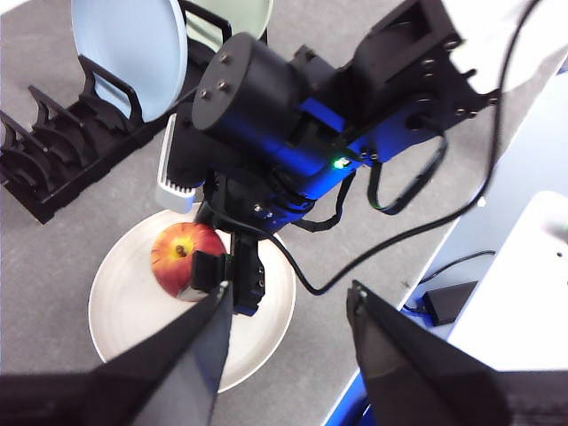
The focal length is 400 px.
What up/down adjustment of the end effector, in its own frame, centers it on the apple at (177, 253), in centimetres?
Down 8.7 centimeters.
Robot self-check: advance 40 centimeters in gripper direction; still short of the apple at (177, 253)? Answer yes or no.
No.
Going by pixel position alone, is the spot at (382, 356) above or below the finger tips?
Below.
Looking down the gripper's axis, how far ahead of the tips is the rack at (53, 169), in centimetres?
About 34.5 centimeters.
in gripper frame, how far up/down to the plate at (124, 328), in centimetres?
Down 17.1 centimeters.
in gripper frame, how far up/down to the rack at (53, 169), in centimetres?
Down 4.5 centimeters.
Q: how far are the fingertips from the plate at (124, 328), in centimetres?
About 31.8 centimeters.
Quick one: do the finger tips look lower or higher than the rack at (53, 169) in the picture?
Lower.
